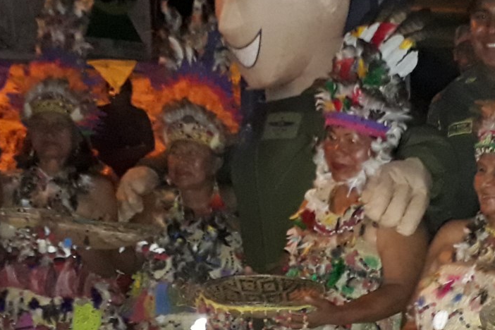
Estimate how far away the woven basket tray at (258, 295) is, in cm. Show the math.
Edges: (197, 295), (320, 295)
Actual size ≈ 34.1 cm
Size in pixels = 320 - 197 = 123 px
Focal length ≈ 1130 px
Depth = focal length × actual size / size in pixels = 1130 × 34.1 / 123 = 313.3 cm
